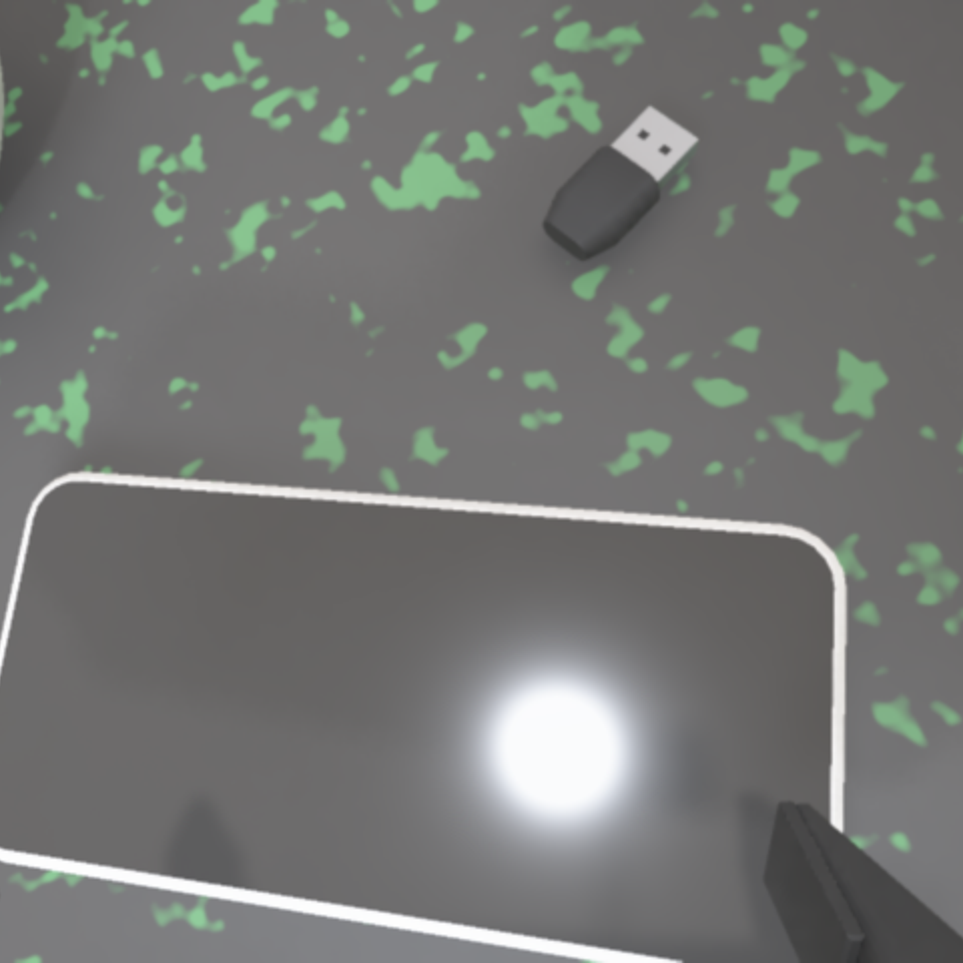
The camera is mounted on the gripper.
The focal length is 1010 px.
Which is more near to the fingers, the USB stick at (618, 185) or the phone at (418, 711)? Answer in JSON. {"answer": "phone"}
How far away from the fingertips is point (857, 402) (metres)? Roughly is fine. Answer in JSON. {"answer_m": 0.11}
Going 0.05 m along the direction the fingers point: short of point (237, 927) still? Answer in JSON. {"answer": false}
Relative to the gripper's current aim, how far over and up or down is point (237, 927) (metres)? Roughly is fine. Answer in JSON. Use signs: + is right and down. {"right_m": -0.03, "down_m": 0.04}
